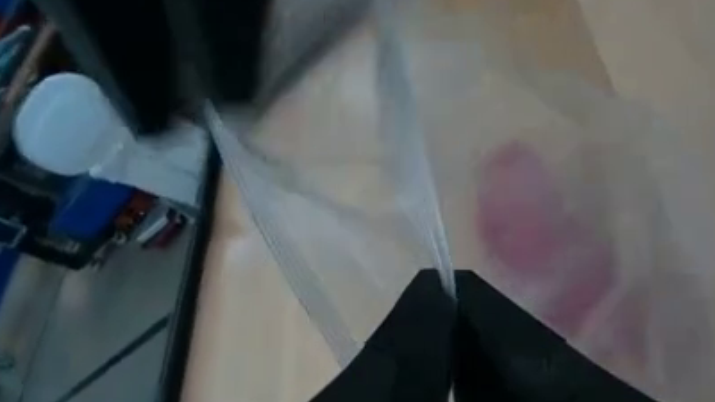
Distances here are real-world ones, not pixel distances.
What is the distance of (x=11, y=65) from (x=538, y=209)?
3995 millimetres

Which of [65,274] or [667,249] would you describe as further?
[65,274]

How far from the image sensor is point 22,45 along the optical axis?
3727 millimetres

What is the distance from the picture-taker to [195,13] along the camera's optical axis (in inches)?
4.75

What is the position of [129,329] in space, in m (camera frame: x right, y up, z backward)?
(-1.204, -0.683, -3.160)

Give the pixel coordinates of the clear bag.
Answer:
[422, 256]

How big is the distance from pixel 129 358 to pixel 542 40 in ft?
9.940

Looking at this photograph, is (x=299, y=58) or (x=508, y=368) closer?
(x=508, y=368)

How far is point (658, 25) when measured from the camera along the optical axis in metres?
0.298

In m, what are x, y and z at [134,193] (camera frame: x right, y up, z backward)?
(-1.125, 0.037, -3.020)

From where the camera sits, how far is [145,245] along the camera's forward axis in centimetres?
331.8

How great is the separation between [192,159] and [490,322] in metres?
2.867

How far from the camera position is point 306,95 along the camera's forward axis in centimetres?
62.6

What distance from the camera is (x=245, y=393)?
0.476 meters

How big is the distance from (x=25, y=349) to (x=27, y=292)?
1.619ft

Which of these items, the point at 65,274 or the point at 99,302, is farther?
the point at 65,274

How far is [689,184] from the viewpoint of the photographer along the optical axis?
249mm

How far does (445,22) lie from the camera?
18.46 inches
